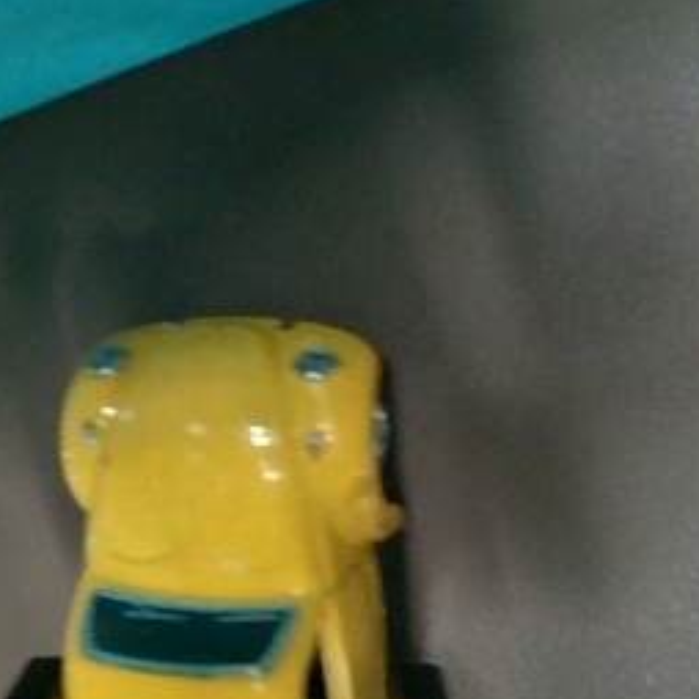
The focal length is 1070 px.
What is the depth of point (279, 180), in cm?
15.8
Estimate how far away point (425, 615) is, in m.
0.165
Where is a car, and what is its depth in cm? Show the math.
Position in the image: (229, 634)
Endpoints: (65, 659), (387, 644)
Size in the image = √((387 − 65)² + (659 − 644)²) = 322 px
True size ≈ 4.4 cm
Distance = focal length × true size / size in the image = 1070 × 4.4 / 322 = 14.6 cm
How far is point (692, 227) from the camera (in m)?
0.141
